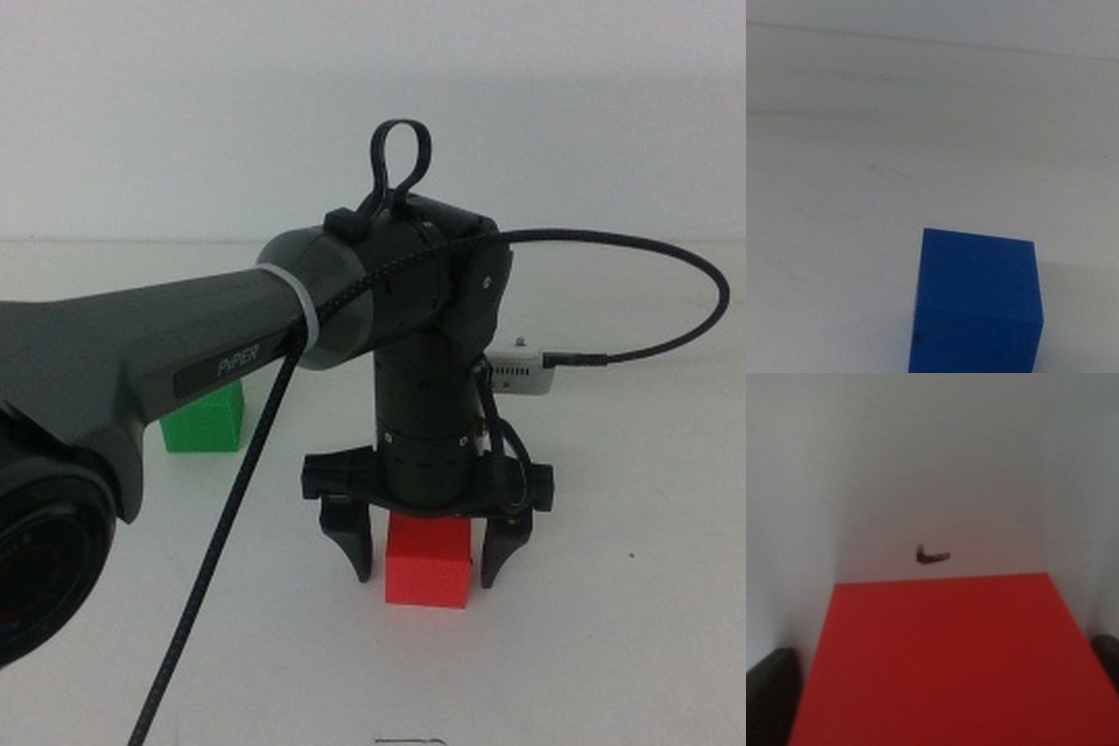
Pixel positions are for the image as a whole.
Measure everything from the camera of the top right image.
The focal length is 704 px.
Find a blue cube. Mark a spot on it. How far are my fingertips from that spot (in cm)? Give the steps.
Where the fingertips would meet: at (933, 304), depth ≈ 11.9 cm
Blue cube: at (979, 308), depth ≈ 26.5 cm
Forward = object depth - fingertip depth = 26.5 - 11.9 = 14.6 cm
Right of the fingertips ≈ 2.6 cm
Down from the fingertips ≈ 4.1 cm
Total distance = √(forward² + right² + down²) = √(14.6² + 2.6² + 4.1²) = 15.4 cm
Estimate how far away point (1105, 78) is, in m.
0.610
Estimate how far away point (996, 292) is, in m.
0.272
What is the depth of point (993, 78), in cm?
59.0
